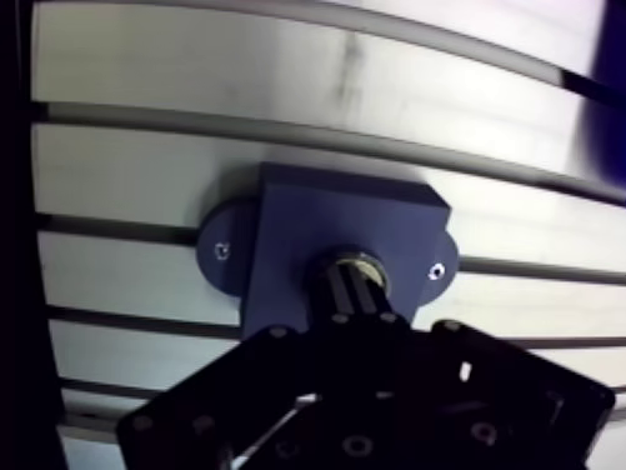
the housing at 293,239 distance from lens ... 7.1 inches
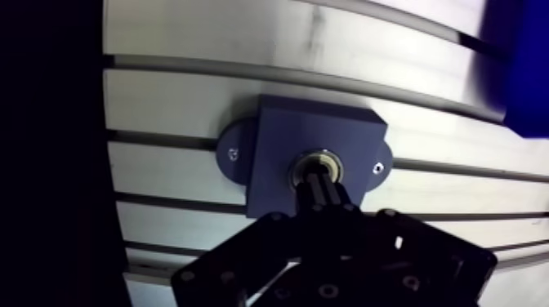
the table at 180,91 distance from lens ... 7.1 inches
